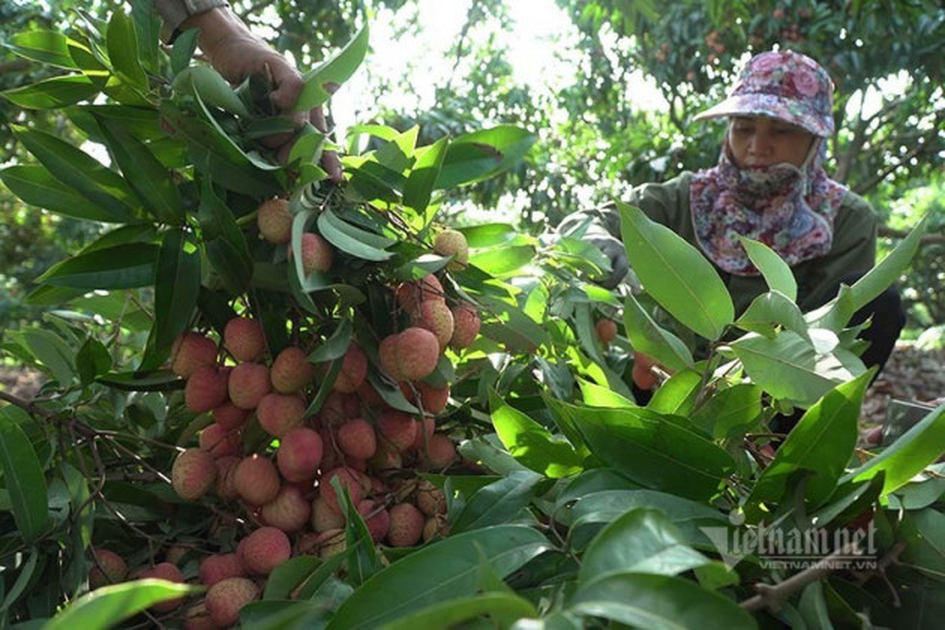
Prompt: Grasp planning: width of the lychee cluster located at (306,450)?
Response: Around 0.26 m.

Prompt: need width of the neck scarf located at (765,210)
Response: Around 0.27 m.

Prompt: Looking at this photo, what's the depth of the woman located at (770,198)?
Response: Around 2.55 m.

